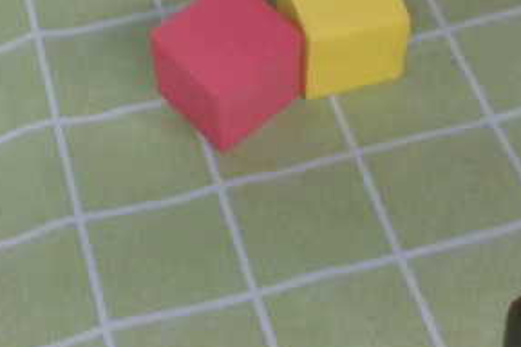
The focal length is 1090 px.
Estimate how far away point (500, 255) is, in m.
0.36
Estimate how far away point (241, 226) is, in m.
0.38
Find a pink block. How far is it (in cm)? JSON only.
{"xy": [227, 56], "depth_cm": 37.2}
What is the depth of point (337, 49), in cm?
38.1
